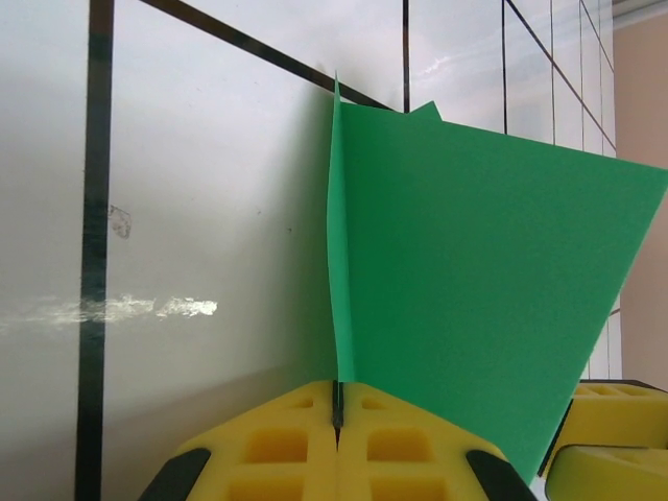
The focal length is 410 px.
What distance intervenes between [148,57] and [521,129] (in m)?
0.22

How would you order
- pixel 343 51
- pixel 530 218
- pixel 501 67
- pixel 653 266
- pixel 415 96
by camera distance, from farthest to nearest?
pixel 653 266
pixel 501 67
pixel 415 96
pixel 343 51
pixel 530 218

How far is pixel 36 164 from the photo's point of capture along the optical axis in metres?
0.06

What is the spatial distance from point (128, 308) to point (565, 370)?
0.317 feet

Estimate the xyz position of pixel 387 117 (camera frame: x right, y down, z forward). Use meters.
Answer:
(0.014, -0.035, 0.107)

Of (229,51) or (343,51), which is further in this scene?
(343,51)

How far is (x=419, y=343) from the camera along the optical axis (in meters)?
0.11

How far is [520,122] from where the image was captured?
0.24m

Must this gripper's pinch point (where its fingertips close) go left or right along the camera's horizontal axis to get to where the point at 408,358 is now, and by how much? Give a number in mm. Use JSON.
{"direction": "right", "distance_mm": 19}

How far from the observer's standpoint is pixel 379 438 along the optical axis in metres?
0.07

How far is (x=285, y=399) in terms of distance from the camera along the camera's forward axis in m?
0.08

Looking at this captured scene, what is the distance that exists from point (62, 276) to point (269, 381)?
5.0 centimetres

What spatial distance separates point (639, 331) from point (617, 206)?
572mm

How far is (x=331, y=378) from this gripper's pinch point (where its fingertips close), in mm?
20

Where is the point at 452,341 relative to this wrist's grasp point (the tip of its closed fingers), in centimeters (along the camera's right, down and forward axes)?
(2.9, -1.2, 1.1)

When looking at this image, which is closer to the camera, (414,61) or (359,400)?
(359,400)

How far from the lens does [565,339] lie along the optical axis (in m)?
0.10

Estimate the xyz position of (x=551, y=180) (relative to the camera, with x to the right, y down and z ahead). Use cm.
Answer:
(5.0, -1.6, 9.3)

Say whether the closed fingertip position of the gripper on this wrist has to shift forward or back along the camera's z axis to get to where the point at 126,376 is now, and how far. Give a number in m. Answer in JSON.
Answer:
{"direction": "back", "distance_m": 0.020}

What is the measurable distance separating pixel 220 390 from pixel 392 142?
72 millimetres

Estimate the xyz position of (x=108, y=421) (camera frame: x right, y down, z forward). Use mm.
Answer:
(-39, 29, 71)

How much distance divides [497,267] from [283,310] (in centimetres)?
5.3

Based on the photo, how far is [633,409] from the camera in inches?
5.53

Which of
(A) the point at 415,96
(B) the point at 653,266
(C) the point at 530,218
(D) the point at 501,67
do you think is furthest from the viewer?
(B) the point at 653,266

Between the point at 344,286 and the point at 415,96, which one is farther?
the point at 415,96

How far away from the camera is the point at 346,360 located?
0.10 meters

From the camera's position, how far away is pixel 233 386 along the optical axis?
0.09 meters
